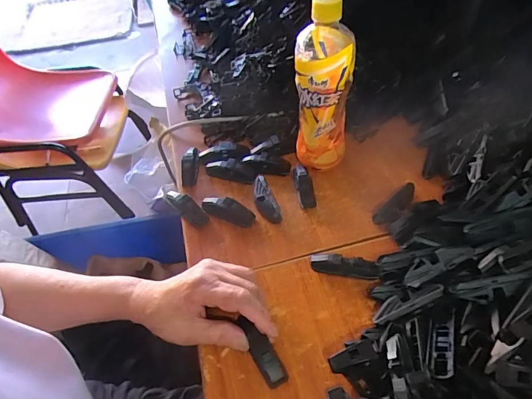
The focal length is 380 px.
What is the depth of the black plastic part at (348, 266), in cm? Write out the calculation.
Edges: (310, 261), (378, 271)
Physical size ~ 7.5 cm
Size in the image = sqrt((378 - 310)**2 + (271 - 261)**2) = 69 px
Depth = focal length * physical size / size in the image = 380 * 7.5 / 69 = 41.3 cm
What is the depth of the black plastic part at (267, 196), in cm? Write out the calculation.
Edges: (256, 177), (279, 223)
Physical size ~ 6.6 cm
Size in the image = sqrt((279 - 256)**2 + (223 - 177)**2) = 51 px
Depth = focal length * physical size / size in the image = 380 * 6.6 / 51 = 49.2 cm
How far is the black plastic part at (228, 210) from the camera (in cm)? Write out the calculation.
Edges: (202, 200), (255, 220)
Physical size ~ 7.1 cm
Size in the image = sqrt((255 - 202)**2 + (220 - 200)**2) = 57 px
Depth = focal length * physical size / size in the image = 380 * 7.1 / 57 = 47.3 cm
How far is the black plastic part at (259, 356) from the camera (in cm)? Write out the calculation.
Edges: (240, 315), (279, 385)
Physical size ~ 7.5 cm
Size in the image = sqrt((279 - 240)**2 + (385 - 315)**2) = 80 px
Depth = focal length * physical size / size in the image = 380 * 7.5 / 80 = 35.6 cm
